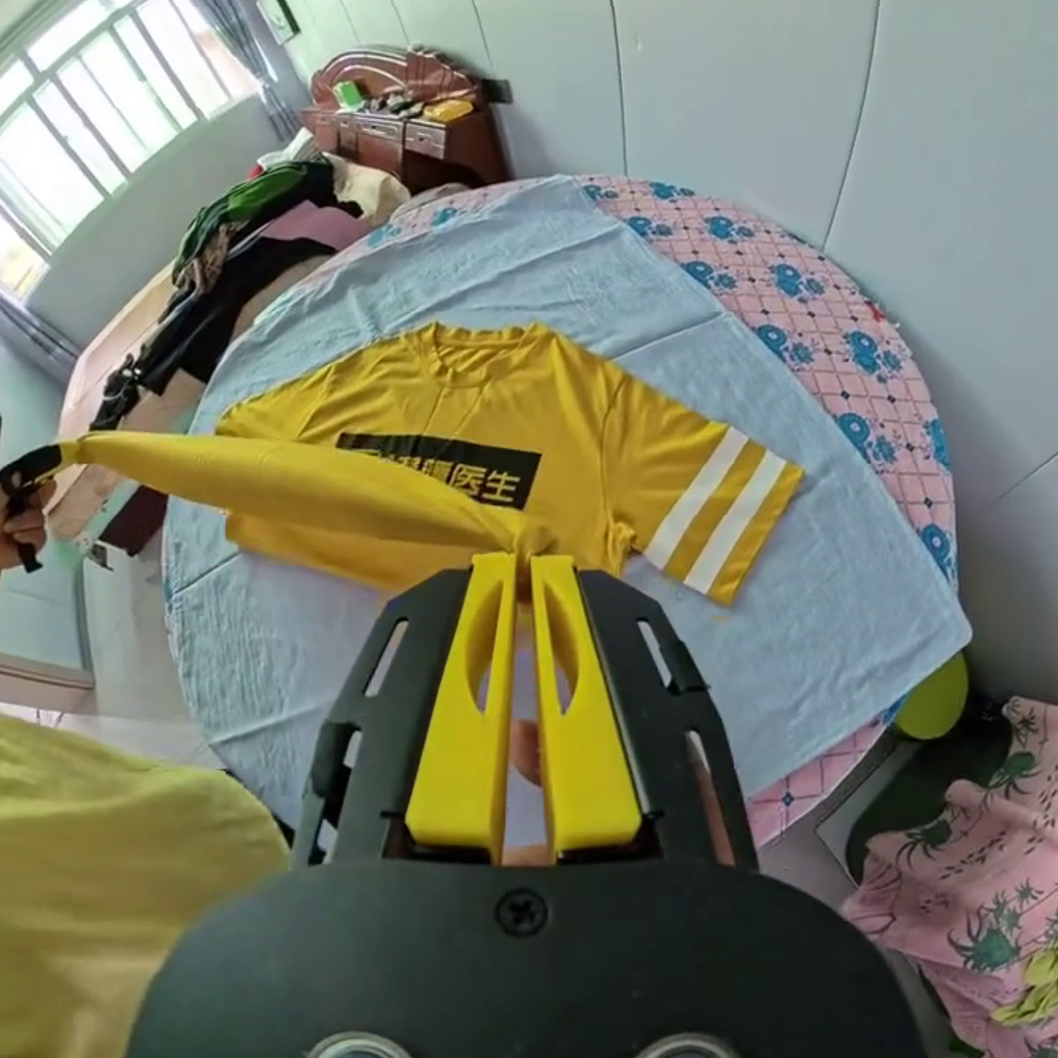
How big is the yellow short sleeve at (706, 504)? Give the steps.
Real size ≈ 24.2 cm
Edge pixels: (602, 444), (766, 539)
Apparent size = √((766 - 602)² + (539 - 444)²) = 190 px
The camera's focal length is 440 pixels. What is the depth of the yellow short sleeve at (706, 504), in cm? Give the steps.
Distance from the camera = focal length · real size / apparent size = 440 · 24.2 / 190 = 56.0 cm
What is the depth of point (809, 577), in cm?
47.9
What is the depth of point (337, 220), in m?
1.29
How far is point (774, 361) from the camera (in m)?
0.57
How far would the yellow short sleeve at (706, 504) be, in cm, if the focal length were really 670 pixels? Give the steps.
Distance from the camera = focal length · real size / apparent size = 670 · 24.2 / 190 = 85.3 cm
